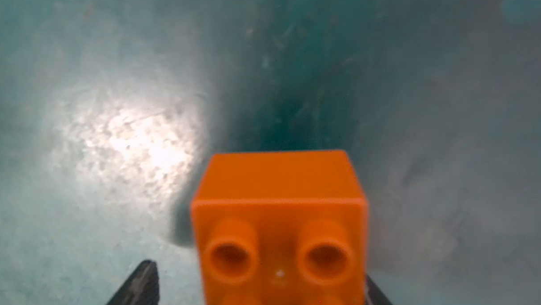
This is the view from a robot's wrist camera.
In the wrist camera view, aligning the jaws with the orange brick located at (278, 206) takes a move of 1cm right and 5cm up.
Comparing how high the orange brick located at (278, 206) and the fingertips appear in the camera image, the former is higher.
